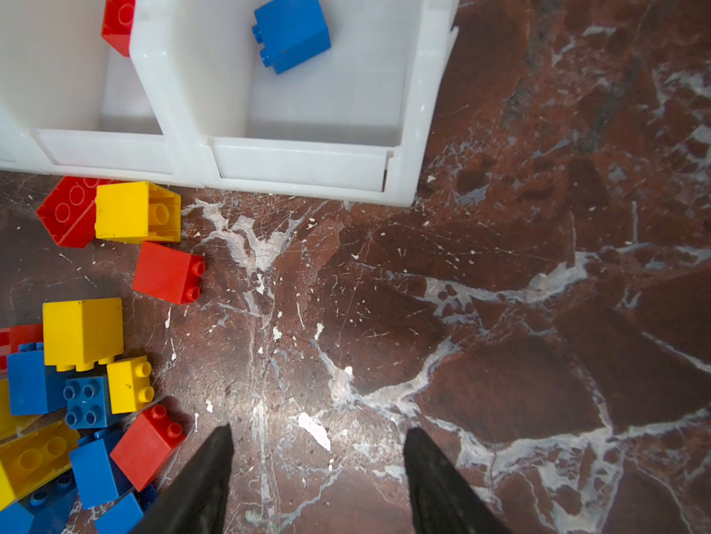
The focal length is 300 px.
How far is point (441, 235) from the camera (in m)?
0.18
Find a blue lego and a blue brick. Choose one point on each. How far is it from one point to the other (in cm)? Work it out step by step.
Blue lego: pixel (291, 28), depth ≈ 18.0 cm
Blue brick: pixel (86, 392), depth ≈ 20.1 cm
Offset across the image ≈ 25.3 cm
Depth offset = 20.1 - 18.0 = 2.1 cm
Straight-line distance = √(offset across the image² + depth offset²) = √(25.3² + 2.1²) = 25.4 cm
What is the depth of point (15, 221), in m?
0.25
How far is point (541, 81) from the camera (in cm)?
16.8
